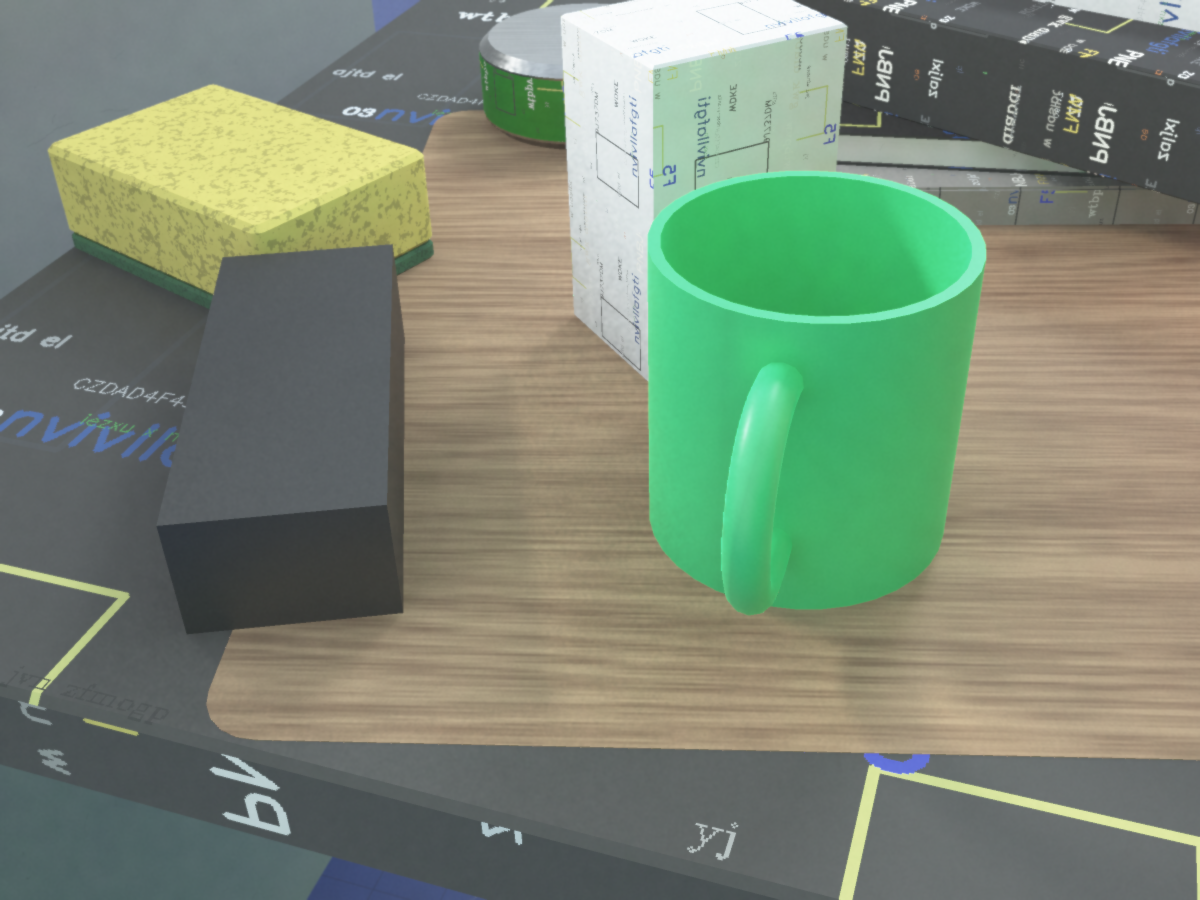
Question: Where along the depth axis is the mug near (824, 368), counting from the camera?
Answer: 27.9 cm from the camera.

Question: Estimate the camera's range to the box near (682, 127).
Answer: About 35.5 cm.

Question: What's the z-distance of the block near (292, 446) from the camera?
Answer: Approximately 32.1 cm.

Question: Work out how far the spot at (850, 525) is from the camera's viewpoint.
Answer: Depth: 30.4 cm.

Question: Taking the spot at (608, 35) as the closer one, how much farther is the sponge near (235, 189)?
Answer: Something like 6.5 cm.

Question: Tell me if the spot at (1027, 132) is farther away than the spot at (943, 779). True or false?
Answer: True

Question: Distance from the sponge near (235, 189) to the block near (292, 446)?
Answer: Roughly 14.0 cm.

